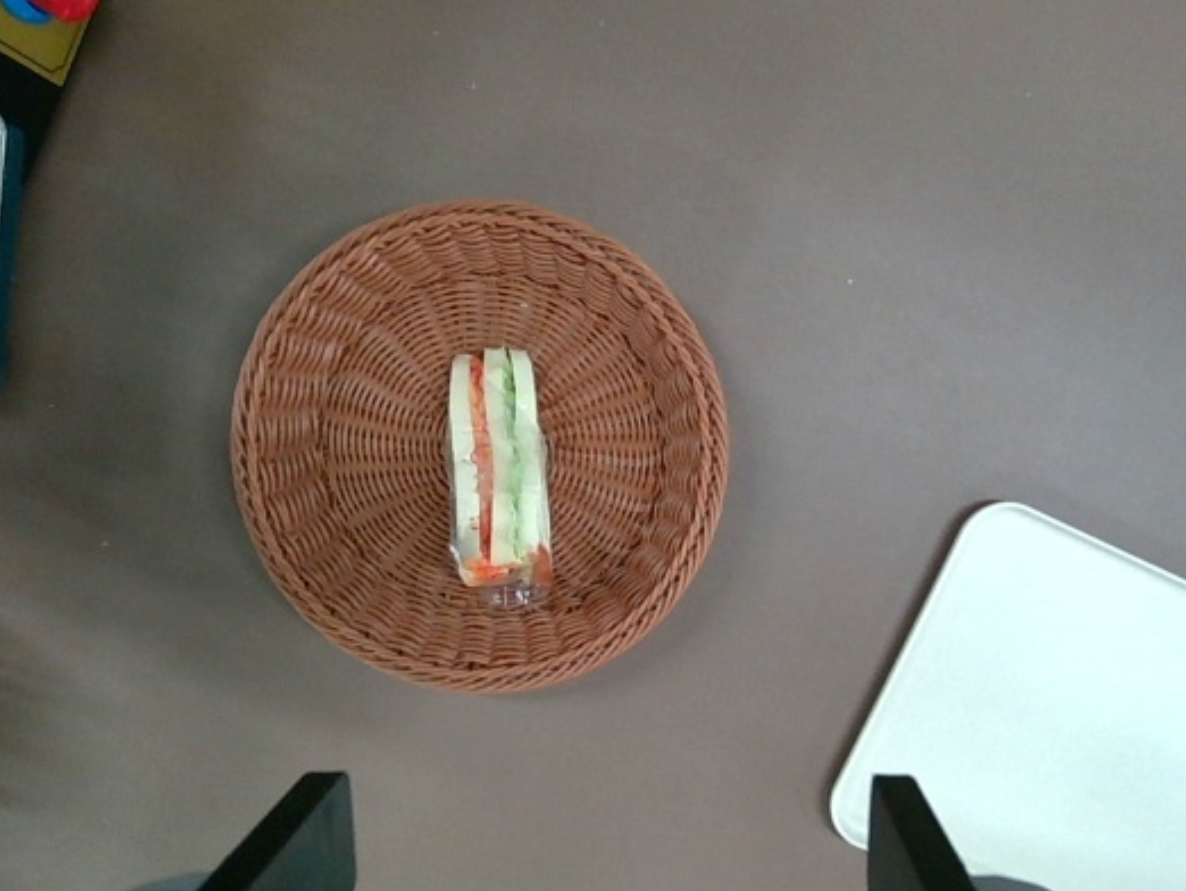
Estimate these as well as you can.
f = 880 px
**Question:** width of the basket, in inches? Tell me briefly.
**Answer:** Approximately 11.5 in.

**Question:** depth of the basket
[inches] Answer in a sentence.
**Answer:** I'd estimate 21.3 in.

**Question:** What's the camera depth reading for the sandwich, in inches? Tell me briefly.
**Answer:** Depth: 19.6 in.

